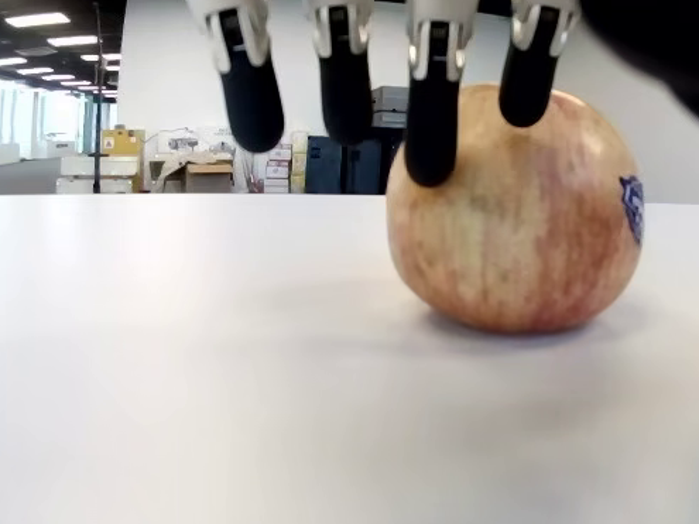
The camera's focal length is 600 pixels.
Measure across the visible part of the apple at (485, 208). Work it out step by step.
Real size ≈ 7.1 cm
Edges: (386, 208), (641, 208)
Size in pixels = 641 - 386 = 255 px
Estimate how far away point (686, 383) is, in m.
0.13
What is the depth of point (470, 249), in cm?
14.6
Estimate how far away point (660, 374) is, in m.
0.14
